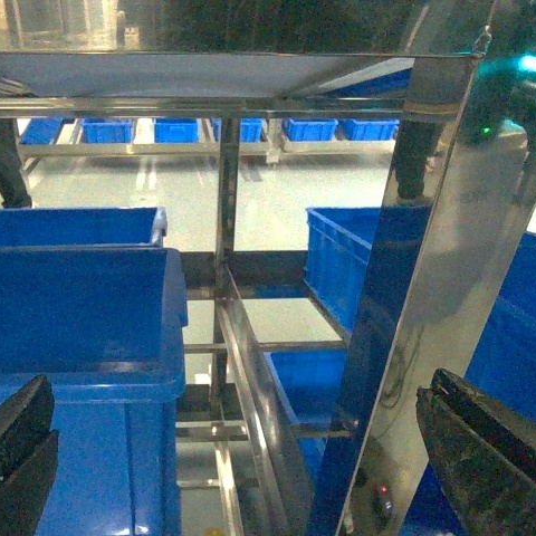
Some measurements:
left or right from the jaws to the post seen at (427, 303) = right
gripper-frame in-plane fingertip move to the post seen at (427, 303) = right: 0.078 metres and down: 0.027 metres
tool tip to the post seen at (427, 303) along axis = 0.070 metres
